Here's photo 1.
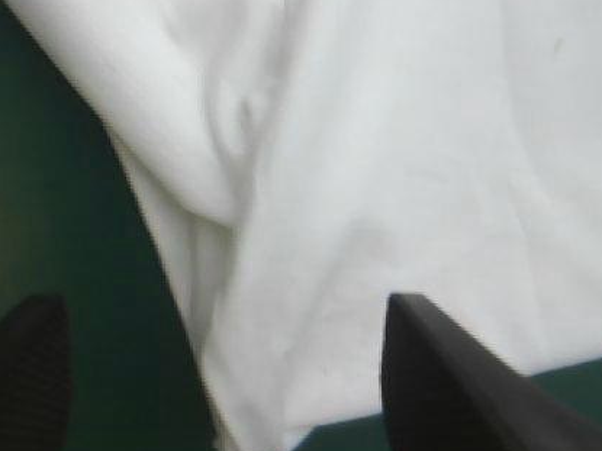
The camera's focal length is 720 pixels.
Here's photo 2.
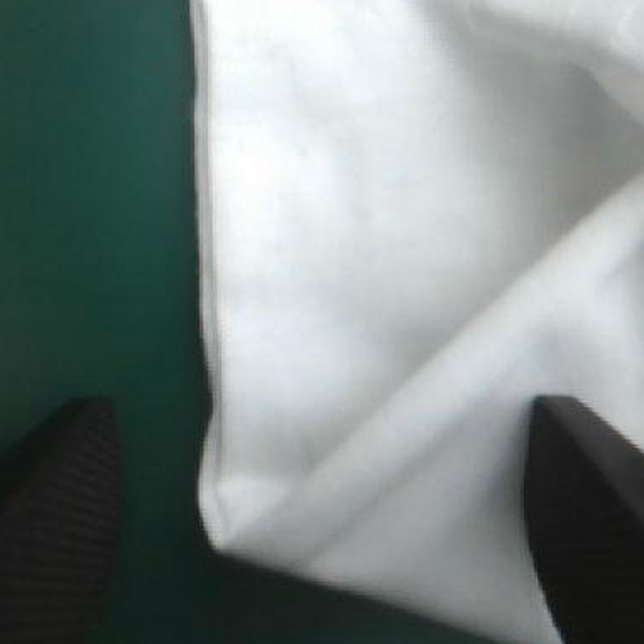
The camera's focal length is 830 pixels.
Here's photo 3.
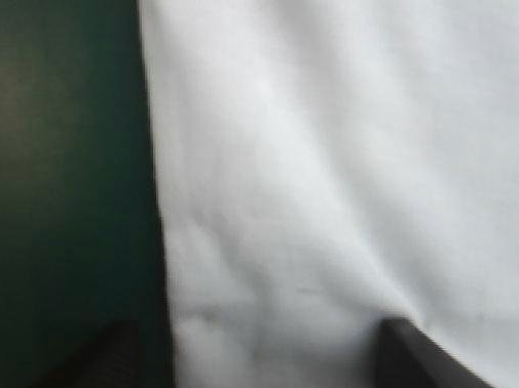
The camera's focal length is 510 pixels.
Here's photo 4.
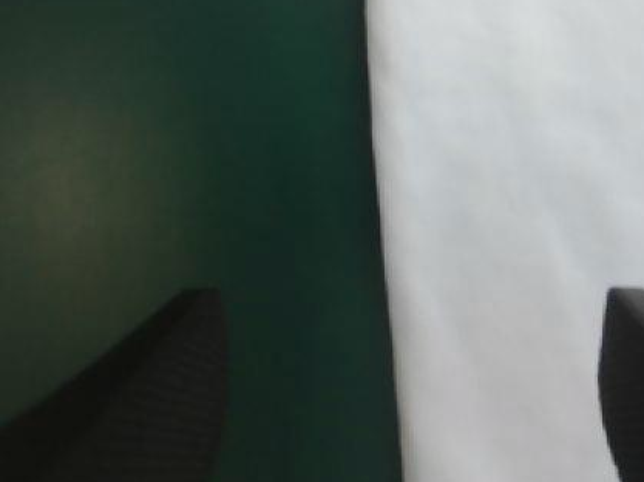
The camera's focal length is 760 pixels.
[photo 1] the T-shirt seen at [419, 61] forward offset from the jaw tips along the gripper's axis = 13.4 centimetres
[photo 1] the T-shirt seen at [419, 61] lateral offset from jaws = right 6.5 centimetres
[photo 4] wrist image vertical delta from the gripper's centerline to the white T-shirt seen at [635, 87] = up 2.2 centimetres
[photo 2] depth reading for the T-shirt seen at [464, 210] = 12.9 centimetres
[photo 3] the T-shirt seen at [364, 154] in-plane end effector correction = right 2.1 centimetres, then up 4.7 centimetres
